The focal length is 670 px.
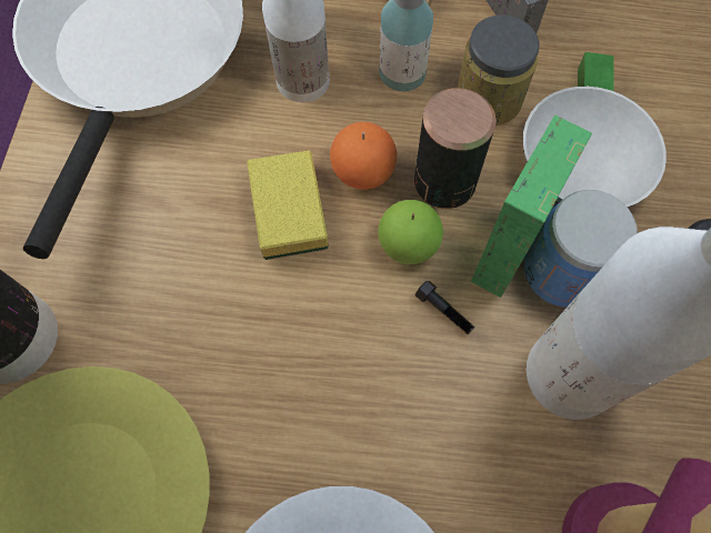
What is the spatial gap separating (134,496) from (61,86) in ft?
1.436

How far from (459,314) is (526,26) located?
29.8cm

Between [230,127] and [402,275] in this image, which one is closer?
[402,275]

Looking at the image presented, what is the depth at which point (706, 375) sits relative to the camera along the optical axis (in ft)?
2.038

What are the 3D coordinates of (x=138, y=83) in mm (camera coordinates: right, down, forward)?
(-238, -201, 749)

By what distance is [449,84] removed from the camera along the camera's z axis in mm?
750

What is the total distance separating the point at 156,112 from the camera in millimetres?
725

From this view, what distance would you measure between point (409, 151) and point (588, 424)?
1.094 feet

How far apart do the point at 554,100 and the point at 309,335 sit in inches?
13.94

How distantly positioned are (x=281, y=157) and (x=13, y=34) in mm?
314

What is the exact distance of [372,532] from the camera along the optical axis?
567mm

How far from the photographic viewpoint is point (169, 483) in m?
0.586

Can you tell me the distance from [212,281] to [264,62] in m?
0.268

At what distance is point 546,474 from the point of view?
59.0cm

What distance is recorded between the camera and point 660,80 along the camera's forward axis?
2.464ft

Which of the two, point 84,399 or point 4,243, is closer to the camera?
point 84,399

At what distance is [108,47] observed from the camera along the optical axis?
0.768m

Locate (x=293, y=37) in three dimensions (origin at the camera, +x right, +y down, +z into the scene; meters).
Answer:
(-0.059, -0.221, 0.646)

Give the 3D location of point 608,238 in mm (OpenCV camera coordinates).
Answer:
(218, -24, 561)

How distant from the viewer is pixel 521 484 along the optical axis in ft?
1.927
